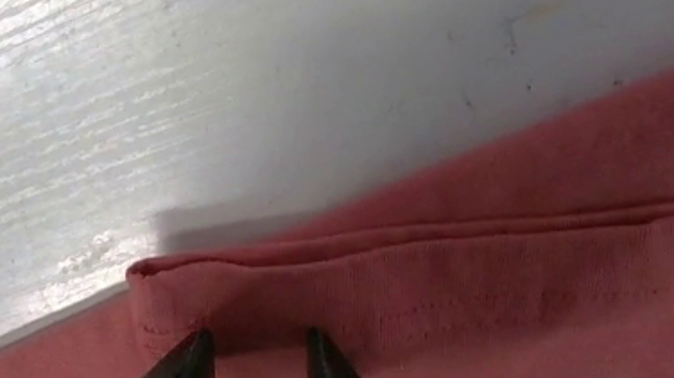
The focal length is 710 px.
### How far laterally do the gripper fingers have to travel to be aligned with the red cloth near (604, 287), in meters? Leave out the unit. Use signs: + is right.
0.07

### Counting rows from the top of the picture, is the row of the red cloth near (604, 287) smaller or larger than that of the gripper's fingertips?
smaller

